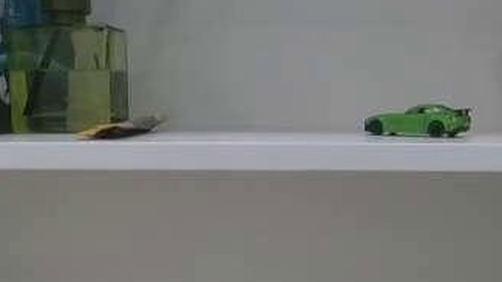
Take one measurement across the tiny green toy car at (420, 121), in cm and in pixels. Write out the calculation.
Real size ≈ 7.9 cm
Opposite edges: (366, 121), (471, 121)
Size in the image = 471 - 366 = 105 px
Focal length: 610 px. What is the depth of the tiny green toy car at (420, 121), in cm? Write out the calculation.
Distance = focal length * real size / size in the image = 610 * 7.9 / 105 = 45.9 cm
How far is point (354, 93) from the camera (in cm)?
62.4
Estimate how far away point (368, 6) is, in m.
0.607
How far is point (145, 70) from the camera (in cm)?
62.4
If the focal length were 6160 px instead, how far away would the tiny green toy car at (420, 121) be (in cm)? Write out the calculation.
Distance = focal length * real size / size in the image = 6160 * 7.9 / 105 = 463.5 cm
